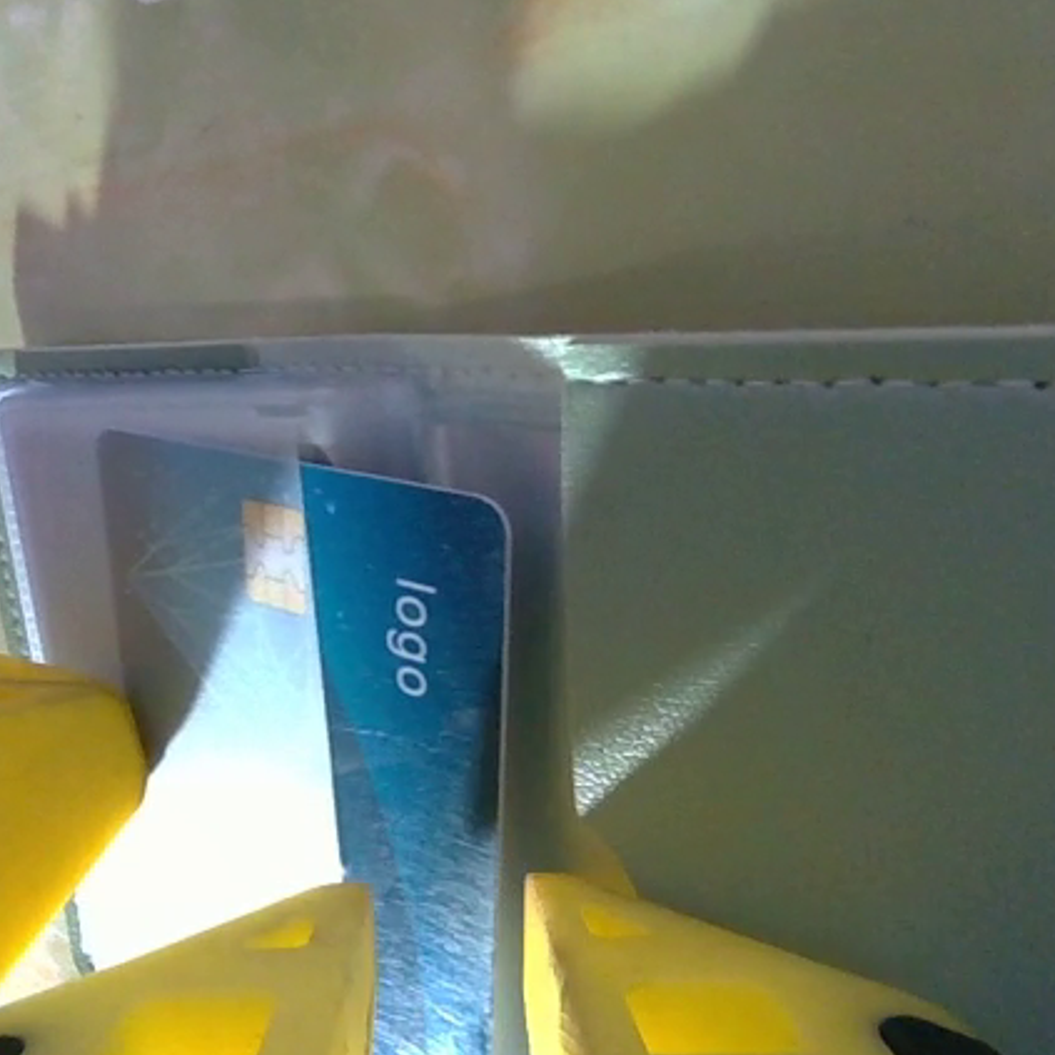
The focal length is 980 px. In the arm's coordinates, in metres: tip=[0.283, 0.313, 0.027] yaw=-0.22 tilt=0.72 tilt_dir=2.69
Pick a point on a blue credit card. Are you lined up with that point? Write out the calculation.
Blue credit card: pixel (410, 557)
Where the gripper would land, going straight down: (464, 913)
Error right in the picture ≈ -0.003 m
Error up in the picture ≈ 0.036 m
Picture right, in the arm's axes = (cos(yaw), sin(yaw)) = (cos(-0.22), sin(-0.22)) = (0.976, -0.218)
Picture up, in the arm's axes = (-sin(yaw), cos(yaw)) = (0.218, 0.976)
Move = error right * picture right + error up * picture up = -0.003 * (0.976, -0.218) + 0.036 * (0.218, 0.976) = (0.005, 0.036) m
Goal = tip + move = (0.283, 0.313) + (0.005, 0.036) = (0.288, 0.349) m
Length of the move = sqrt(0.005^2 + 0.036^2) = 0.036 m
Lined up (within 0.02 m)? 0.036 >= 0.02, so no
